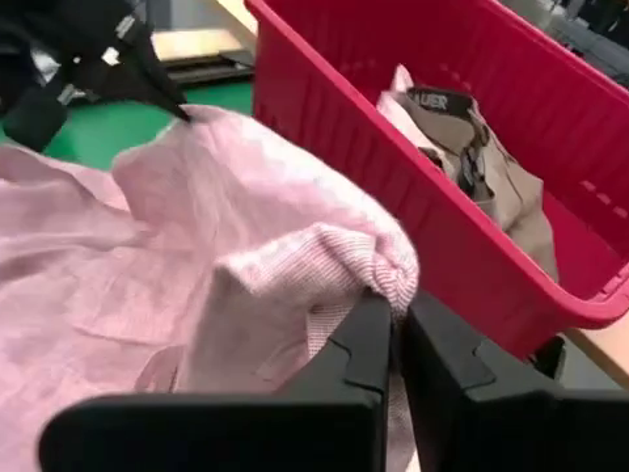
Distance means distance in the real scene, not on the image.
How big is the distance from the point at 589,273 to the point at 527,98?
0.310 metres

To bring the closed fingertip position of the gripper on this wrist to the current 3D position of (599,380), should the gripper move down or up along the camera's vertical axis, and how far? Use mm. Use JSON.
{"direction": "down", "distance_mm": 170}

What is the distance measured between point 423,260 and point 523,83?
1.426 feet

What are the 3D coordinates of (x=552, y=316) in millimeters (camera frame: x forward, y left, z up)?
(357, -210, -71)

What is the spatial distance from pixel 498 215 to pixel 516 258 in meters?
0.211

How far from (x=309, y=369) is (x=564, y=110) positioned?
75.0cm

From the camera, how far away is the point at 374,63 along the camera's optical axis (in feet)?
2.537

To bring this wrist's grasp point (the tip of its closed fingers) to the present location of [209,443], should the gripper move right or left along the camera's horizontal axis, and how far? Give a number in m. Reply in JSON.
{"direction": "left", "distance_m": 0.029}

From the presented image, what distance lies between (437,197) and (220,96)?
20.06 inches

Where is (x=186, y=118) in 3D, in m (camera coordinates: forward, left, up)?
(0.382, 0.110, 0.102)

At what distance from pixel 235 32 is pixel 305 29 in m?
0.295

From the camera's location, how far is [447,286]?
1.494ft

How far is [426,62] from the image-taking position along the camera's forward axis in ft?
2.733

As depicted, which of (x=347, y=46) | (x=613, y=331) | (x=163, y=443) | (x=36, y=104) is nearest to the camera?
(x=163, y=443)

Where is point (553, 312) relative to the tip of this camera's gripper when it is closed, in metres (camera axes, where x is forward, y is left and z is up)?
(0.238, -0.184, -0.047)

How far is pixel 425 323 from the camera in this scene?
8.1cm

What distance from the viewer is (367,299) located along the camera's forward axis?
0.310 feet

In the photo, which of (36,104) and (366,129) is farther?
(366,129)

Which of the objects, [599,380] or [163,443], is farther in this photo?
[599,380]

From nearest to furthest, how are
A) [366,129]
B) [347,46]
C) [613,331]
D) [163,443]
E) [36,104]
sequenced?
[163,443], [36,104], [366,129], [613,331], [347,46]

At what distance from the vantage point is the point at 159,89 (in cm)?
37.0

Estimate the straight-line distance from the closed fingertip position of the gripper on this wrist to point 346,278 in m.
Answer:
0.014

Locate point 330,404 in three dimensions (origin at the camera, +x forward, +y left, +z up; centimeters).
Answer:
(3.5, -0.1, -1.4)

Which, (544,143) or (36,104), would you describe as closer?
(36,104)

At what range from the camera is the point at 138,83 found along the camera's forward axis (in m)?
0.356

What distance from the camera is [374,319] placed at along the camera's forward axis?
8.3 centimetres

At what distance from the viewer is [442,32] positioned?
30.93 inches
